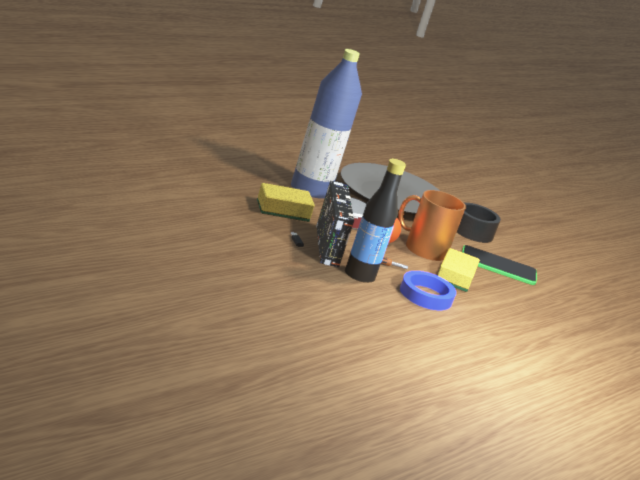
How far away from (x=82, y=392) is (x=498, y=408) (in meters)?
0.67

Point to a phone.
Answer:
(502, 265)

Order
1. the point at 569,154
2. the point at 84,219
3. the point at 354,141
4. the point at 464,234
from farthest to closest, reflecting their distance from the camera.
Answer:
the point at 569,154, the point at 354,141, the point at 464,234, the point at 84,219

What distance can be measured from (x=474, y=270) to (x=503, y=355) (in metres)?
0.25

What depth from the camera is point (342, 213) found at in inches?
80.50

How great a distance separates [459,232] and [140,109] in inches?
30.31

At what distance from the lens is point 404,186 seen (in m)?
2.54

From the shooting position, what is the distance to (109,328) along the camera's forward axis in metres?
1.66

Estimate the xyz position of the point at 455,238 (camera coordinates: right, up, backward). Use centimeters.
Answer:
(28.7, 0.3, -236.0)

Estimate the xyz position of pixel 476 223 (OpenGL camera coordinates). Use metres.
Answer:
(0.331, 0.035, -2.360)

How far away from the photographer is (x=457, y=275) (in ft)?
6.97

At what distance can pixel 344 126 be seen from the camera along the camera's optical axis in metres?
2.29

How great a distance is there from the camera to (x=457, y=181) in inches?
105.83

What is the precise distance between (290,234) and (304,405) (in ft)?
1.88

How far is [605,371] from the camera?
6.552ft

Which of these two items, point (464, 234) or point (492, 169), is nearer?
point (464, 234)

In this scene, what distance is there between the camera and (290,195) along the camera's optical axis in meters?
2.21

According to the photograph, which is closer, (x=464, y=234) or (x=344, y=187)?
(x=344, y=187)
